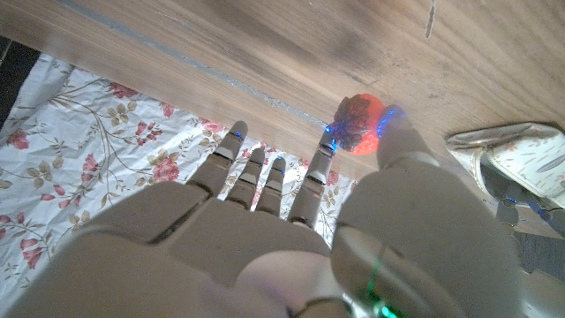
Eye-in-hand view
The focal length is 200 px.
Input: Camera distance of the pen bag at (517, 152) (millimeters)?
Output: Looks like 188 mm.
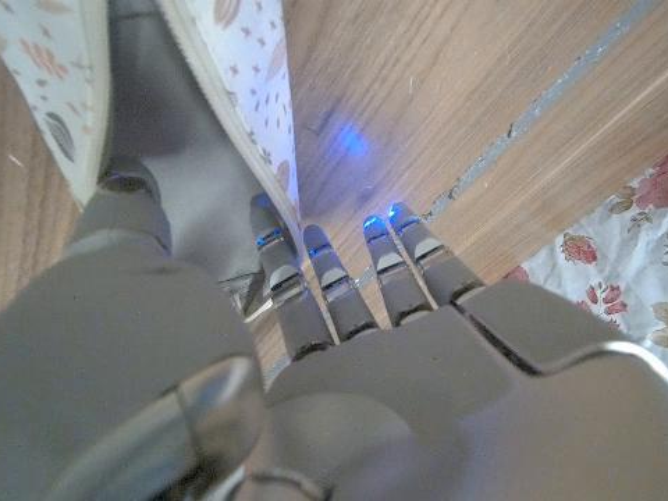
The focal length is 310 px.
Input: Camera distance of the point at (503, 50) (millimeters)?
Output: Looks like 168 mm.
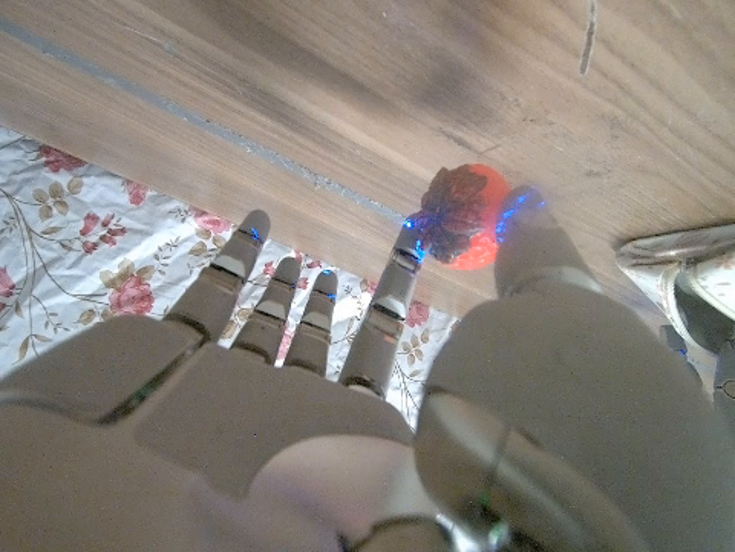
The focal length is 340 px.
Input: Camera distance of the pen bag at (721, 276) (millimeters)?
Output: Looks like 216 mm.
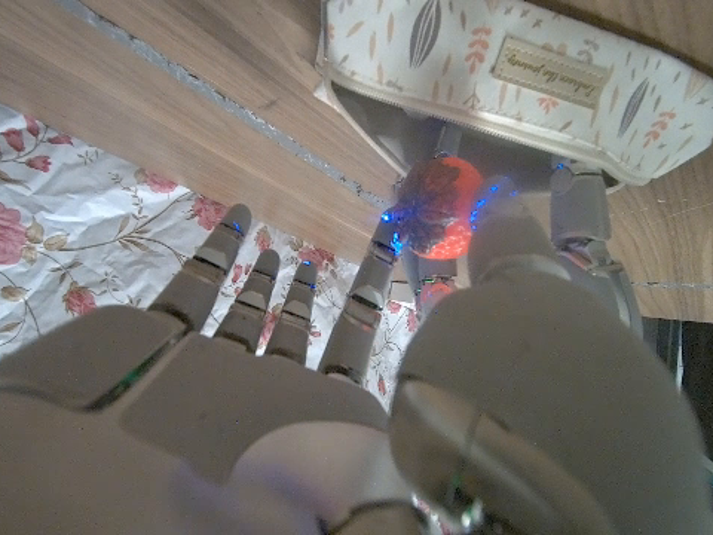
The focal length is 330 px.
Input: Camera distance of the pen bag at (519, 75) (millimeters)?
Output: Looks like 166 mm.
